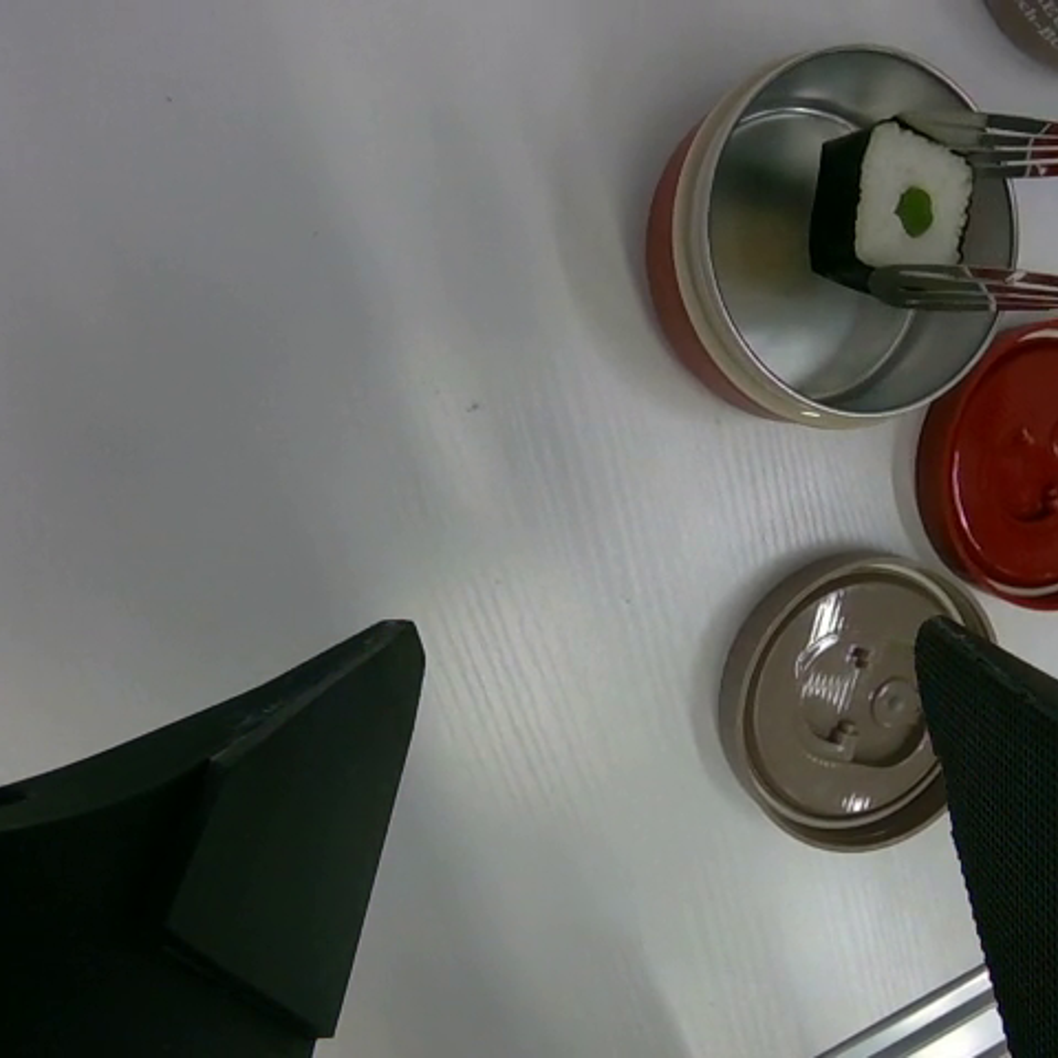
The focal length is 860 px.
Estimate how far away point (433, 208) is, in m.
0.27
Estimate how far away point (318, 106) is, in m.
0.25
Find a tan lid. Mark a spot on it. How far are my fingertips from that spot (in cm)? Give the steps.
Where the fingertips would meet: at (660, 641), depth ≈ 14.9 cm
Tan lid: at (827, 739), depth ≈ 33.4 cm
Ahead = object depth - fingertip depth = 33.4 - 14.9 = 18.5 cm
Right of the fingertips ≈ 6.6 cm
Down from the fingertips ≈ 6.2 cm
Distance = sqrt(ahead^2 + right^2 + down^2) = sqrt(18.5^2 + 6.6^2 + 6.2^2) = 20.6 cm
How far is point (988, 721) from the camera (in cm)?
11.6
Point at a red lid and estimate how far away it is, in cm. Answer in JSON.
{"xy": [1048, 461], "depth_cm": 35.2}
